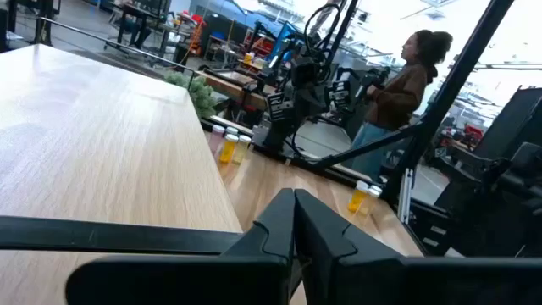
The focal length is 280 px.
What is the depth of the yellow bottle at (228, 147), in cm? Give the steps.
Physical span ≈ 6.6 cm
Edges: (223, 162), (233, 135)
Apparent span = √((233 − 223)² + (162 − 135)²) = 29 px
Depth = focal length × physical span ÷ apparent span = 280 × 6.6 ÷ 29 = 63.7 cm
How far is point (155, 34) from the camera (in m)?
4.913
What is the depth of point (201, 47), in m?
4.899
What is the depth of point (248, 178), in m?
0.584
